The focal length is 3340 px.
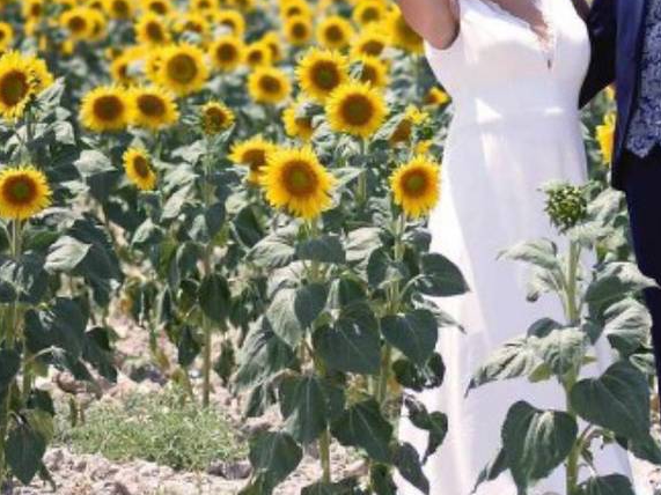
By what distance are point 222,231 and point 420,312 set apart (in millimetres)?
3252

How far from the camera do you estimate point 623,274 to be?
6.64m

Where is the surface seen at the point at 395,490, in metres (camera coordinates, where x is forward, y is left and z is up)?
(7.14, -0.14, -0.52)

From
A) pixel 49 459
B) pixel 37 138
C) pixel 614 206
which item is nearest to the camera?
pixel 614 206

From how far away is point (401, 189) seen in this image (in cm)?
729

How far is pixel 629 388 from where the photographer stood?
6.57m

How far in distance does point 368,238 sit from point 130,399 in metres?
3.44

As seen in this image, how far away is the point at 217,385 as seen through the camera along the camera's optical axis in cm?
1133

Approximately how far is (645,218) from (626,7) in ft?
1.63

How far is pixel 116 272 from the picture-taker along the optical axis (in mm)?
7529

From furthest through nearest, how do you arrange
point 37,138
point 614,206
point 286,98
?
point 286,98 > point 37,138 > point 614,206

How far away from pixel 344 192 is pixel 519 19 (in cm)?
73

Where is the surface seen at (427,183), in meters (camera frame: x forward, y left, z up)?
(7.33, -0.21, 0.14)

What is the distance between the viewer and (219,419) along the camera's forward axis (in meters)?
9.99

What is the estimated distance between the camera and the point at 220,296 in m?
10.0

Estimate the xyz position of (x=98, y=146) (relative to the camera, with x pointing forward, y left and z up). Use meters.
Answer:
(10.74, 0.75, 0.33)

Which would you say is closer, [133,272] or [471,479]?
[471,479]

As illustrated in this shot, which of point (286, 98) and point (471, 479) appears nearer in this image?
point (471, 479)

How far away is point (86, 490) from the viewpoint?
8.73m

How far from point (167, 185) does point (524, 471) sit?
3.60 metres

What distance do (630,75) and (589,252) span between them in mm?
796

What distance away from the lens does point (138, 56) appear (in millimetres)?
13941
